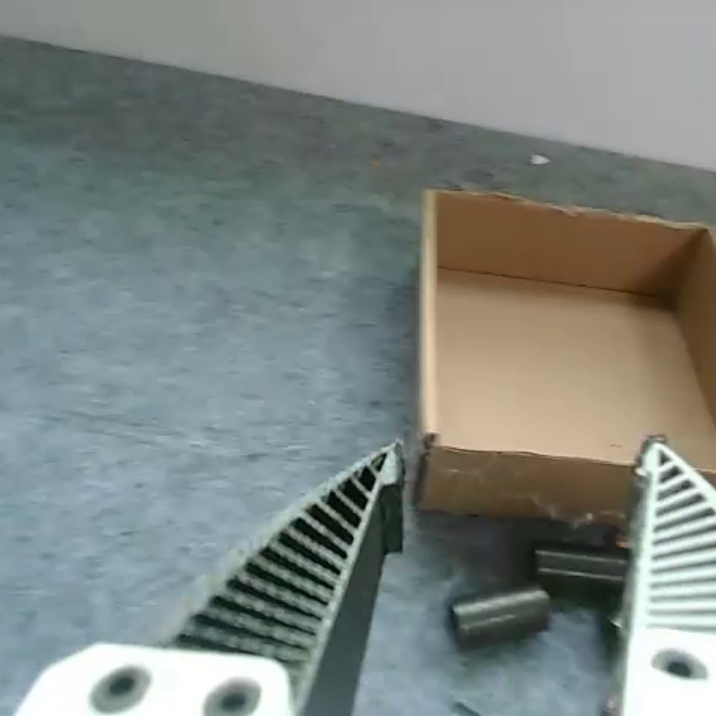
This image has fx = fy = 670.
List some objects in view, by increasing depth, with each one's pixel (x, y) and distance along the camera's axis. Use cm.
black cylinder: [495, 618], 23.5 cm
black cylinder: [578, 572], 25.2 cm

